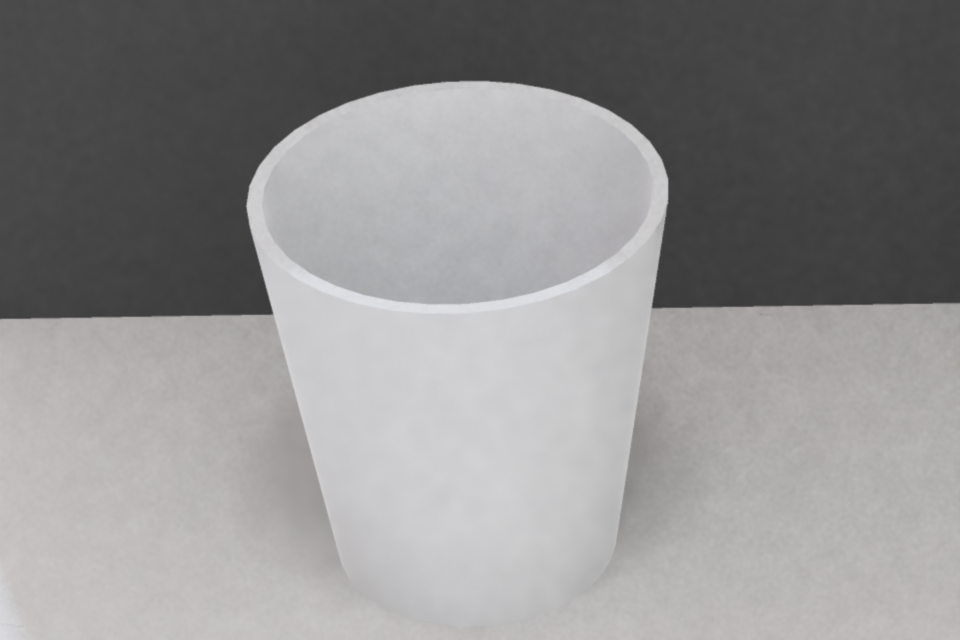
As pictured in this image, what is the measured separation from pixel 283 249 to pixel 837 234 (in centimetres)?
14.9

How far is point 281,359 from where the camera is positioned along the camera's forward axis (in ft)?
2.964

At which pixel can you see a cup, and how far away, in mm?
[474,397], 778 mm

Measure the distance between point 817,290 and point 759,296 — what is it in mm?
13

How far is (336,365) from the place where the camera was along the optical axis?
78.4 cm

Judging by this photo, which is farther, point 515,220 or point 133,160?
point 133,160

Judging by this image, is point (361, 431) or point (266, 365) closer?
point (361, 431)

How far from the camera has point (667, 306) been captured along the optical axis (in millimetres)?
913

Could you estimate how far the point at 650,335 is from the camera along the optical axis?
90.5cm

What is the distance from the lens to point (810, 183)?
892 millimetres

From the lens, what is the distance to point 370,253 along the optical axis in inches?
33.01

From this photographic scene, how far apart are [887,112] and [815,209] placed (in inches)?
1.17

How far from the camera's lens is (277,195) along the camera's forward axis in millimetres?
809

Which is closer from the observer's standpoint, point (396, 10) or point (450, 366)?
point (450, 366)

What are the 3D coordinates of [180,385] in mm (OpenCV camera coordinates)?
(-67, 15, 897)

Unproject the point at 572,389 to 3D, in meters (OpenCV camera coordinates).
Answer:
(0.018, 0.014, 0.786)

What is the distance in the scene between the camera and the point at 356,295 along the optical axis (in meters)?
0.769

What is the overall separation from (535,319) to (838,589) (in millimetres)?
103
